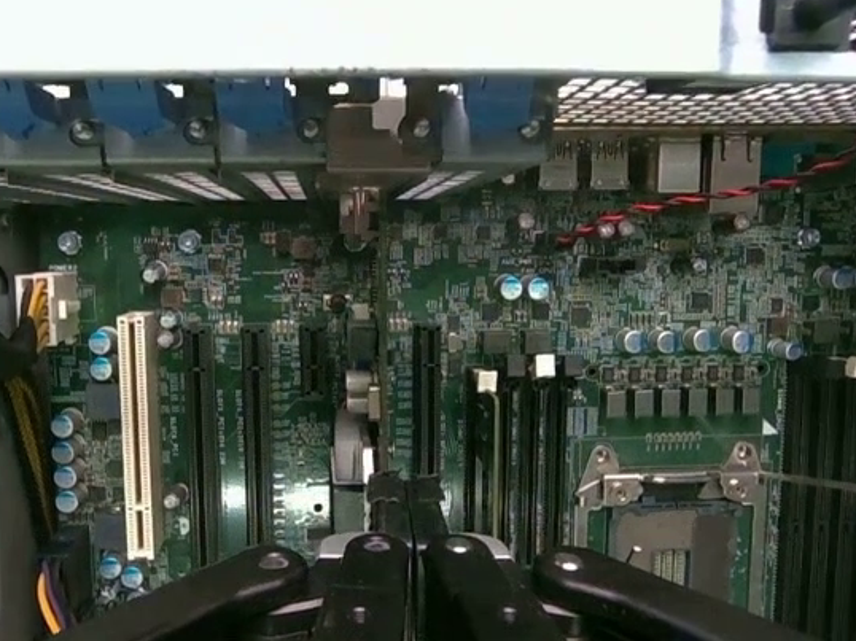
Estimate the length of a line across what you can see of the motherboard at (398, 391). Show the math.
Actual size ≈ 27.4 cm
Opposite edges: (52, 387), (787, 396)
Apparent size = √((787 - 52)² + (396 - 387)²) = 735 px
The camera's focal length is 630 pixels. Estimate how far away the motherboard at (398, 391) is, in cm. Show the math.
Depth = focal length × actual size / apparent size = 630 × 27.4 / 735 = 23.5 cm
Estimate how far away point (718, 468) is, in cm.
23.7
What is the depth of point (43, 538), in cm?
22.1
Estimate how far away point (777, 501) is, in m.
0.241
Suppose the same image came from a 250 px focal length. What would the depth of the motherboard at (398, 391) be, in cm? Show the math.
Depth = focal length × actual size / apparent size = 250 × 27.4 / 735 = 9.3 cm
